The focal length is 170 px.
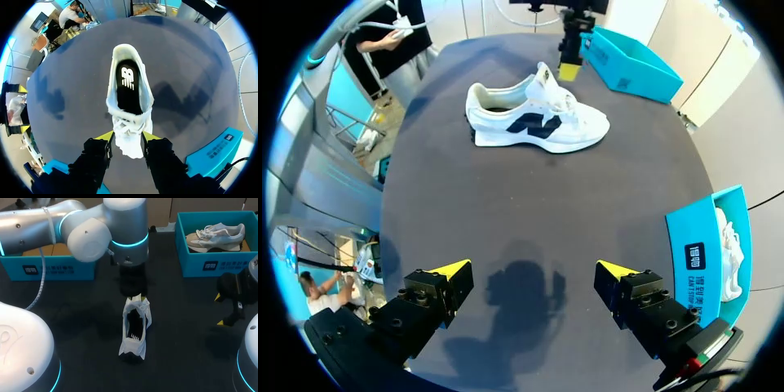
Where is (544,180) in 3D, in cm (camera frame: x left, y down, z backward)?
(-1.9, -3.7, -31.7)

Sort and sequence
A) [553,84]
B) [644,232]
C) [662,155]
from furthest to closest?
1. [662,155]
2. [644,232]
3. [553,84]

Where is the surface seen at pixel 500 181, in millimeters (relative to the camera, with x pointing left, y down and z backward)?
(62, -36, -312)

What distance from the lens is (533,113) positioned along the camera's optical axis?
25.6 centimetres

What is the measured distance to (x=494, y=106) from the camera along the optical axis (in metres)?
0.308

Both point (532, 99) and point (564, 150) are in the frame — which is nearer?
point (532, 99)

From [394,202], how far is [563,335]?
0.432 meters

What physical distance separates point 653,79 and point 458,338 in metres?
0.849

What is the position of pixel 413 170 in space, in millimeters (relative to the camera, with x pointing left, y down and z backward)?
(270, -69, -311)

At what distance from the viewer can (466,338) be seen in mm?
220

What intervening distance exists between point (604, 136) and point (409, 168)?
1.510 ft

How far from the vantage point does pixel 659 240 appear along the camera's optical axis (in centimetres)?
29.3

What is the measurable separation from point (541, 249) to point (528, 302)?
97 mm

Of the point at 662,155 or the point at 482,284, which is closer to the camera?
the point at 482,284

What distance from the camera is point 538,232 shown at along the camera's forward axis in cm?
28.8

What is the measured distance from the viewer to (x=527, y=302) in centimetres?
25.3

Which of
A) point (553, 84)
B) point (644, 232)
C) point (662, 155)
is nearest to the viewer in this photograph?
point (553, 84)

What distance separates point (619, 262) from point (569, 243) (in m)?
0.107

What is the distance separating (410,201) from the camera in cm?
29.0

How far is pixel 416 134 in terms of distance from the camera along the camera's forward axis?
340 mm

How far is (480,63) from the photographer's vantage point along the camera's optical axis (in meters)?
0.443

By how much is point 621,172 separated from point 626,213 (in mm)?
90
